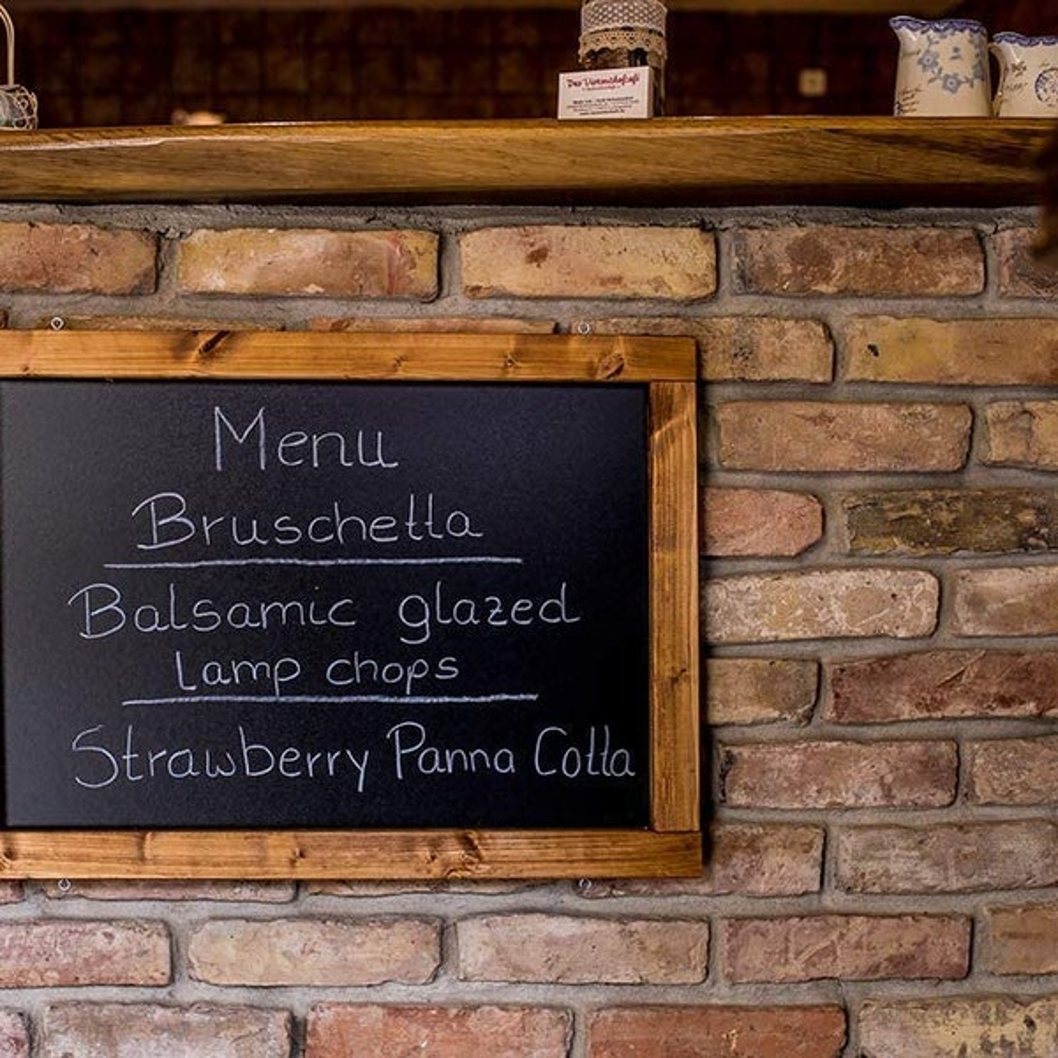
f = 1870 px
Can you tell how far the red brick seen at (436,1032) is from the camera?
1.81 m.
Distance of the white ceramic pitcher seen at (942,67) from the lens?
Close to 1.71 m.
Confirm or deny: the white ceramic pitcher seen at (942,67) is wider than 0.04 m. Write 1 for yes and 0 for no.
1
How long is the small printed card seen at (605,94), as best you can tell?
Somewhere around 0.08 m.
